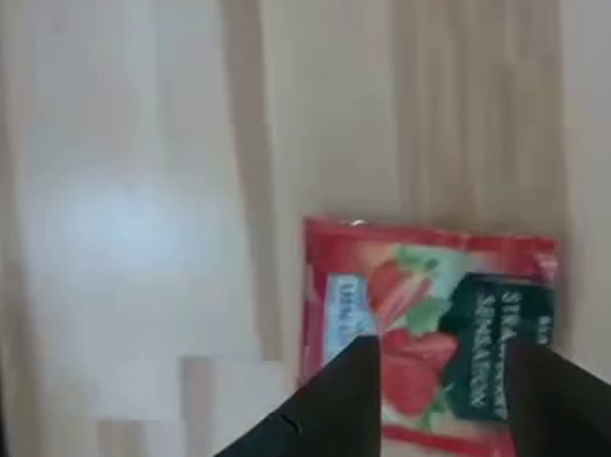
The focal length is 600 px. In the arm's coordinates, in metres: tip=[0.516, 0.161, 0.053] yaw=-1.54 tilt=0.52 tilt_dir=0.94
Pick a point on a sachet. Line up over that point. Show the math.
Sachet: pixel (428, 333)
Spot straight below the gripper: (505, 315)
Offset right in the picture ≈ -0.021 m
Offset up in the picture ≈ -0.006 m
Picture right, in the arm's axes = (cos(yaw), sin(yaw)) = (cos(-1.54), sin(-1.54)) = (0.031, -1.000)
Picture up, in the arm's axes = (-sin(yaw), cos(yaw)) = (1.000, 0.031)
Move = offset right × picture right + offset up × picture up = -0.021 × (0.031, -1.000) + (-0.006) × (1.000, 0.031) = (-0.007, 0.021) m
New position = tip + move = (0.516, 0.161) + (-0.007, 0.021) = (0.509, 0.182) m
Distance to move = √((-0.007)² + 0.021²) = 0.022 m
Lined up to begin with (within 0.02 m)? 0.022 ≥ 0.02, so no
